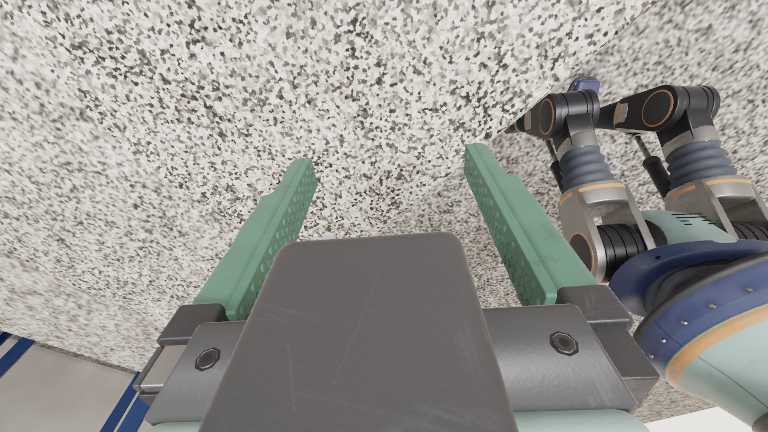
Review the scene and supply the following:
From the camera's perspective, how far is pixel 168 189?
45.7 cm

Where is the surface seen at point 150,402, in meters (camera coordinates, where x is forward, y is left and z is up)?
(0.068, 0.052, -0.041)

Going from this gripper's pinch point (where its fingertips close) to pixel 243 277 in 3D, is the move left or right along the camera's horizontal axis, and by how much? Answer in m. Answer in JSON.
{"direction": "left", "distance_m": 0.045}

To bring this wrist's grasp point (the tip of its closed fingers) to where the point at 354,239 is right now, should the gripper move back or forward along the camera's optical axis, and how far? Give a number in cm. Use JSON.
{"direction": "back", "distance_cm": 11.5}

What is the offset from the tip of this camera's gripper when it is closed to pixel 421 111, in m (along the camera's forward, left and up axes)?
(0.210, -0.044, 0.101)

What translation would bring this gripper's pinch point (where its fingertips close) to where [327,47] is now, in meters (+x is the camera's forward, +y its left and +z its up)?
(0.168, 0.064, 0.156)

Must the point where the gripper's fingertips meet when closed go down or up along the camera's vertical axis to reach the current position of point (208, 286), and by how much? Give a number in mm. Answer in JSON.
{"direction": "down", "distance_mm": 48}

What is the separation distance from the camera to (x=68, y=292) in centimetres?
62.2

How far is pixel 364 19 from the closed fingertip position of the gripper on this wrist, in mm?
233

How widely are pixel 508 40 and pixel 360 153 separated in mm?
212

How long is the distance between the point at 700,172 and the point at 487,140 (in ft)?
2.065

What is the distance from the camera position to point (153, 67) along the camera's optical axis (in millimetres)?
351

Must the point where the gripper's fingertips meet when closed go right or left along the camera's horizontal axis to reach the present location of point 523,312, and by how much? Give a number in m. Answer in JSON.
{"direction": "right", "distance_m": 0.026}

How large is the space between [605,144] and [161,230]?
1568 millimetres

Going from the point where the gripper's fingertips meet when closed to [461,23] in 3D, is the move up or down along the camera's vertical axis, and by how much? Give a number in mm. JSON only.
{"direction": "up", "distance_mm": 172}

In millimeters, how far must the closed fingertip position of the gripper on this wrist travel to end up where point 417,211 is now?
1393

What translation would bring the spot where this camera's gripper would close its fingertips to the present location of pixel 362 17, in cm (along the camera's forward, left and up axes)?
(15.0, 2.5, 17.7)

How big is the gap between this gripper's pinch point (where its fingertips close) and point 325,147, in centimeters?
26.3

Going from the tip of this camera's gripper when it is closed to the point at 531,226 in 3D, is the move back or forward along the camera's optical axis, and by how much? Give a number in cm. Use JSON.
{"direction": "back", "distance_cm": 6.8}

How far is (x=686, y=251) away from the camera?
53.8 cm
